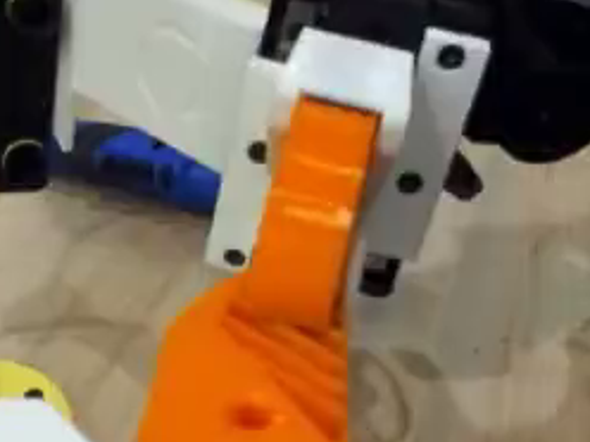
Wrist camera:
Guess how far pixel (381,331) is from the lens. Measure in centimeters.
Approximately 47.2 cm.

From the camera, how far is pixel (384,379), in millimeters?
Approximately 437 mm.

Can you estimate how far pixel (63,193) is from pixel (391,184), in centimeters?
Approximately 33.3 cm.

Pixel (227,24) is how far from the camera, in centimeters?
Approximately 29.1 cm.

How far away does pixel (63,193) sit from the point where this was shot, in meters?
Approximately 0.555 m.

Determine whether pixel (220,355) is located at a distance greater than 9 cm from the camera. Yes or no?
Yes.

